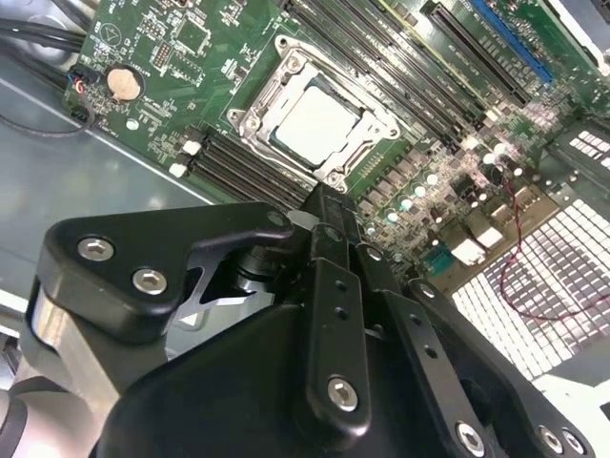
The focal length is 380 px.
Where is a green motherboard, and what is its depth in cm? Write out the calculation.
Pixel: (395, 102)
Edge pixels: (111, 135), (556, 135)
Size in the image = 556 - 111 = 445 px
True size ~ 31.4 cm
Depth = focal length * true size / size in the image = 380 * 31.4 / 445 = 26.8 cm
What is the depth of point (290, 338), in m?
0.081
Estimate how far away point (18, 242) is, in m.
0.168
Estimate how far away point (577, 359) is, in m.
0.206
